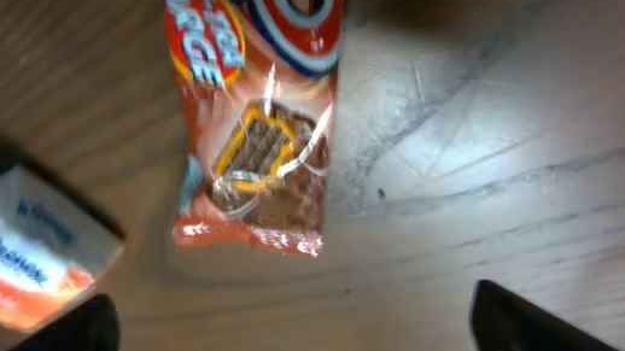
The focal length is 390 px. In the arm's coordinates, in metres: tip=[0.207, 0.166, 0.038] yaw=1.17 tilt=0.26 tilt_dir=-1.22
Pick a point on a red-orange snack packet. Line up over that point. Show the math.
Red-orange snack packet: at (253, 13)
Where the gripper would land: (314, 201)
Gap right in the picture ≈ -0.015 m
Gap up in the picture ≈ 0.063 m
Picture right, in the arm's axes = (cos(yaw), sin(yaw)) = (cos(1.17), sin(1.17)) = (0.390, 0.921)
Picture up, in the arm's axes = (-sin(yaw), cos(yaw)) = (-0.921, 0.390)
Move = gap right * picture right + gap up * picture up = -0.015 * (0.390, 0.921) + 0.063 * (-0.921, 0.390) = (-0.064, 0.011) m
Target = tip + move = (0.207, 0.166) + (-0.064, 0.011) = (0.143, 0.177) m
Distance to move = sqrt((-0.064)^2 + 0.011^2) = 0.065 m
Lined up before the move (within 0.02 m)? 0.065 >= 0.02, so no
